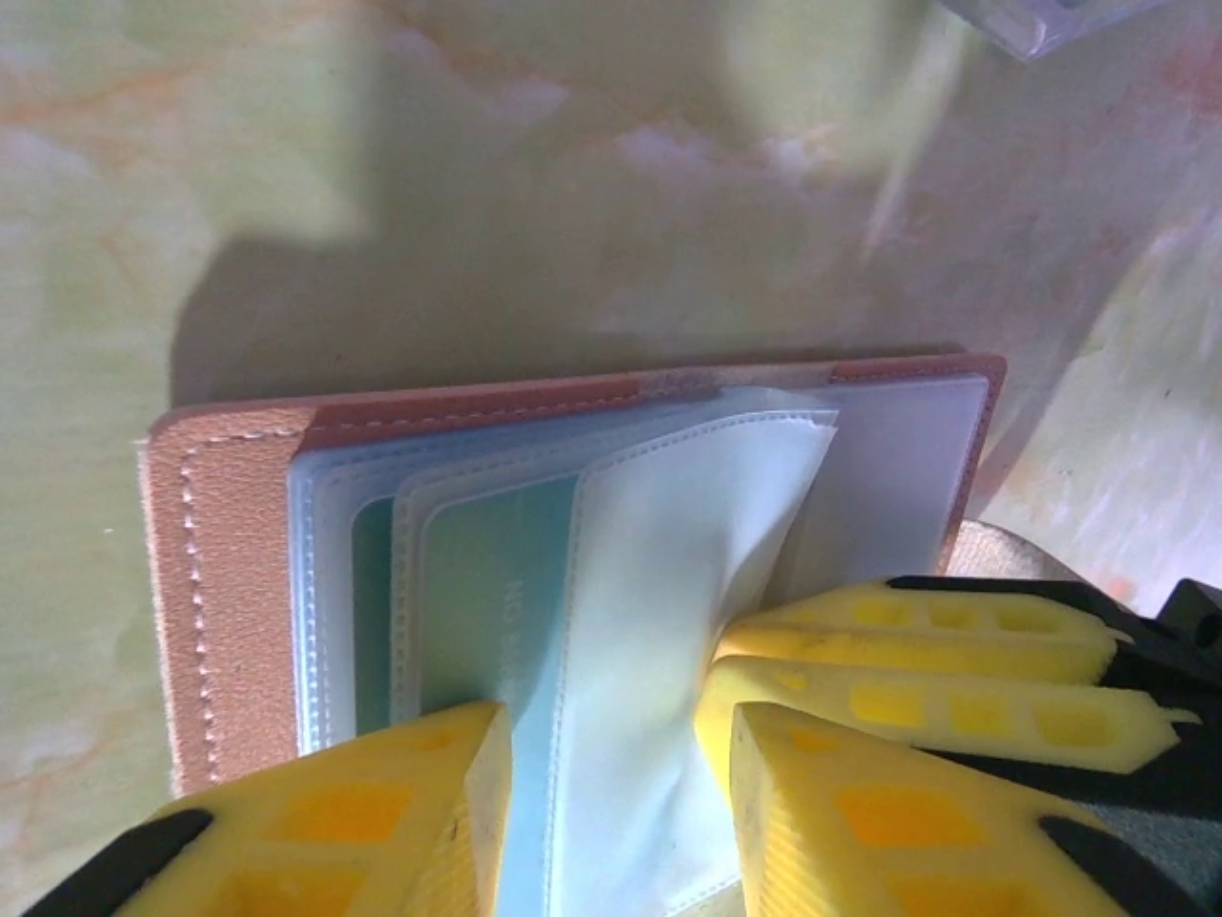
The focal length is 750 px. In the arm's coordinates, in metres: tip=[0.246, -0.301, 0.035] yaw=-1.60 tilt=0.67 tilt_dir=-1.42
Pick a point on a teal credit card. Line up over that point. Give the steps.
Teal credit card: pixel (487, 583)
Where the gripper would land: (576, 653)
Gap right in the picture ≈ -0.012 m
Gap up in the picture ≈ 0.016 m
Picture right, in the arm's axes = (cos(yaw), sin(yaw)) = (cos(-1.60), sin(-1.60)) = (-0.029, -1.000)
Picture up, in the arm's axes = (-sin(yaw), cos(yaw)) = (1.000, -0.029)
Move = gap right · picture right + gap up · picture up = -0.012 · (-0.029, -1.000) + 0.016 · (1.000, -0.029) = (0.016, 0.012) m
New position = tip + move = (0.246, -0.301) + (0.016, 0.012) = (0.262, -0.289) m
Length of the move = √(0.016² + 0.012²) = 0.02000 m
Lined up before the move (within 0.02 m)? 0.02000 ≥ 0.02, so no
